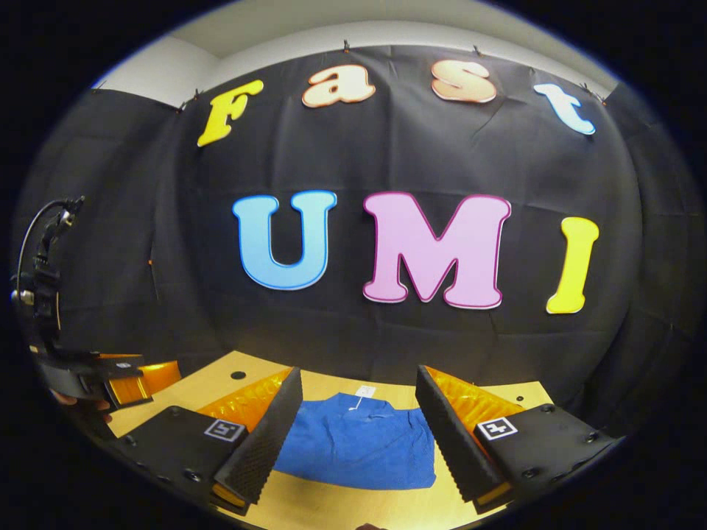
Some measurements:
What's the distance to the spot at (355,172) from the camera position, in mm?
558 mm.

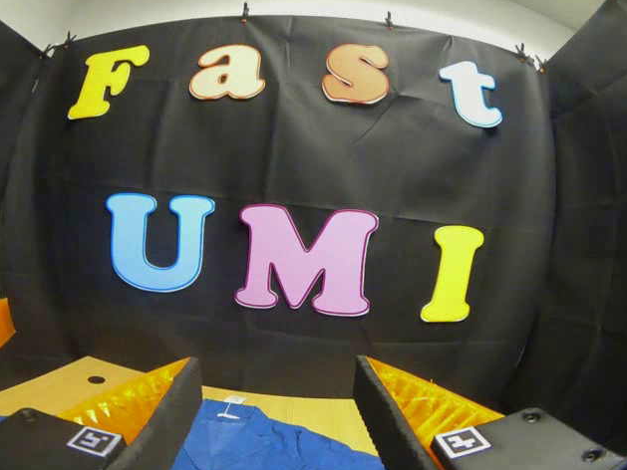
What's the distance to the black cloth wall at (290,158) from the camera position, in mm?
805 mm.

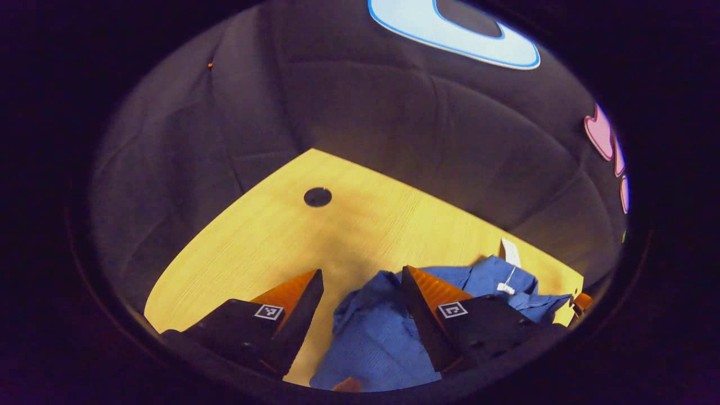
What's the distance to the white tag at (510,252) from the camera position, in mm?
278 mm.

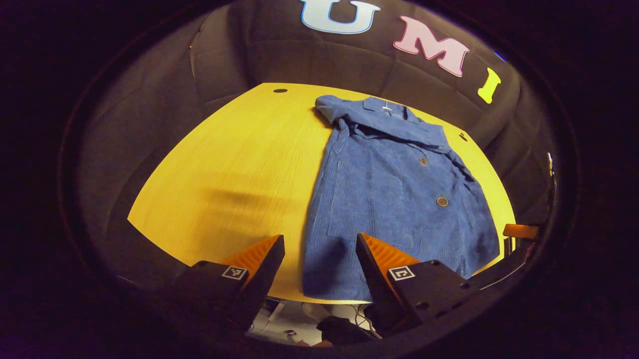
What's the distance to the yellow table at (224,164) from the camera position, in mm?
230 mm.

